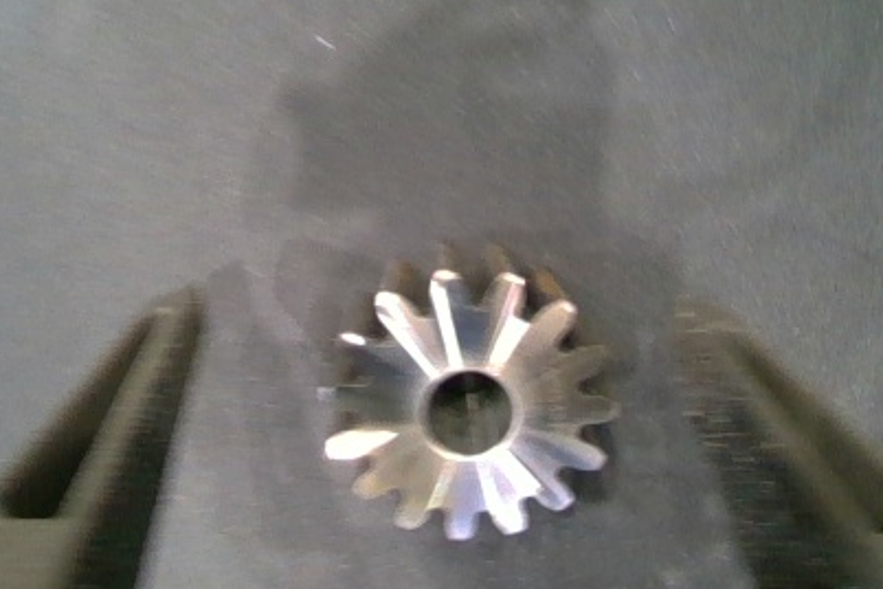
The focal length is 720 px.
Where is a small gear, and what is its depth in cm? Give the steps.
Pixel: (466, 398)
Edge pixels: (354, 371), (585, 426)
Size in the image = √((585 - 354)² + (426 - 371)²) = 237 px
True size ≈ 4.4 cm
Depth = focal length × true size / size in the image = 720 × 4.4 / 237 = 13.4 cm
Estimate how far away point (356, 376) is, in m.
0.13
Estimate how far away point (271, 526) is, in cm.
16.9
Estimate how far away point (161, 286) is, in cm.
15.2
